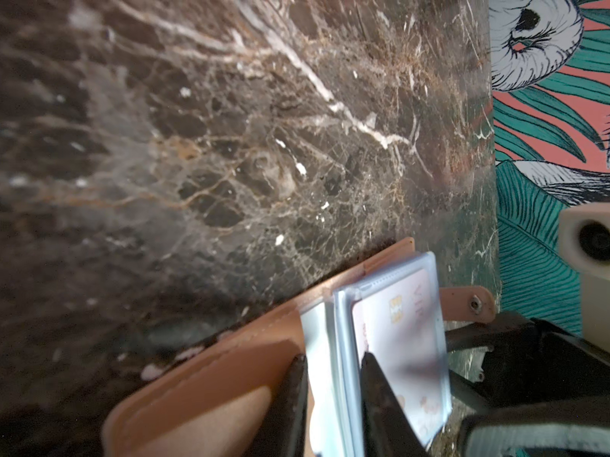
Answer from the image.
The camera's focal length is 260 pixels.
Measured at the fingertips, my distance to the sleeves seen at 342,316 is 2 cm.
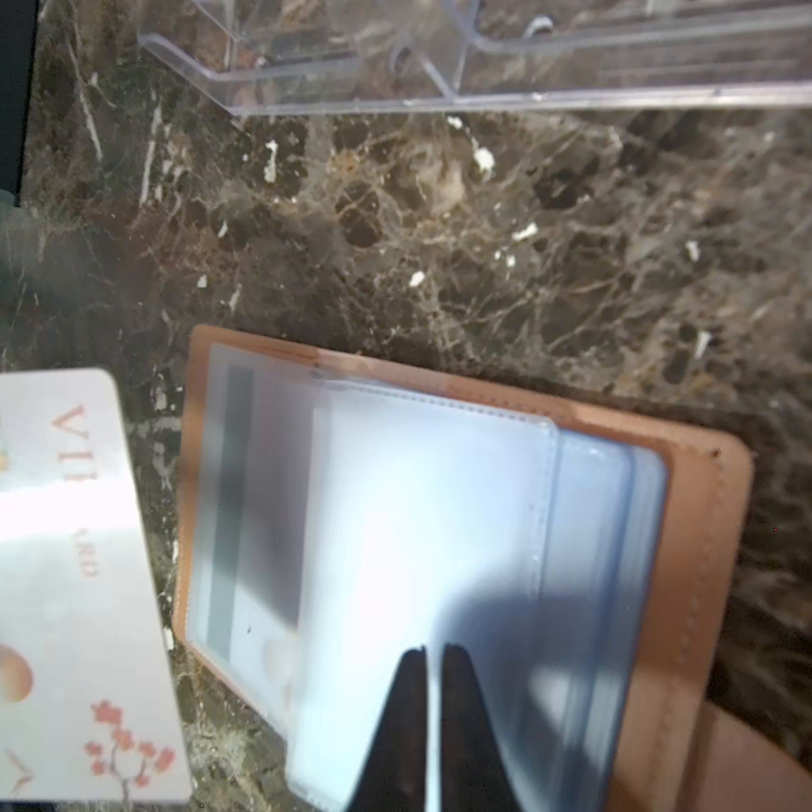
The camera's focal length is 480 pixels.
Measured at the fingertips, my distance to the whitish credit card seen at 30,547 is 8 cm.
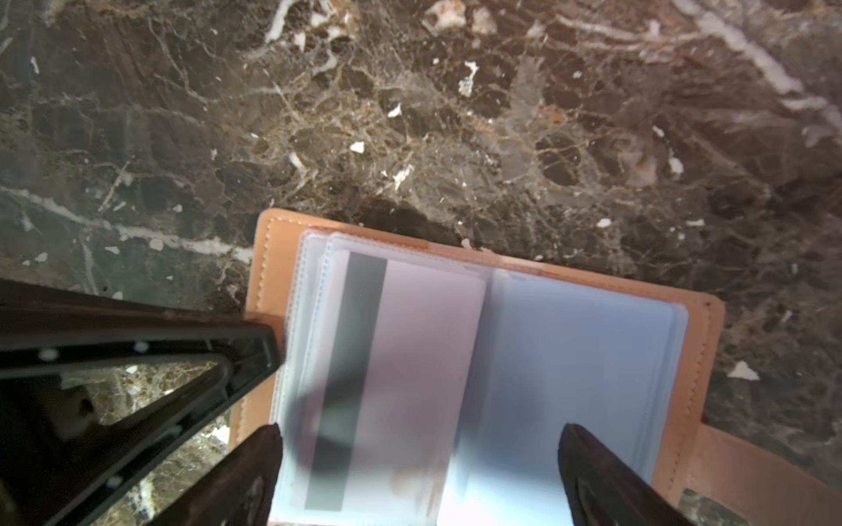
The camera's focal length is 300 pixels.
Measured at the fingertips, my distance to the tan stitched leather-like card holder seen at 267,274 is 9 cm.
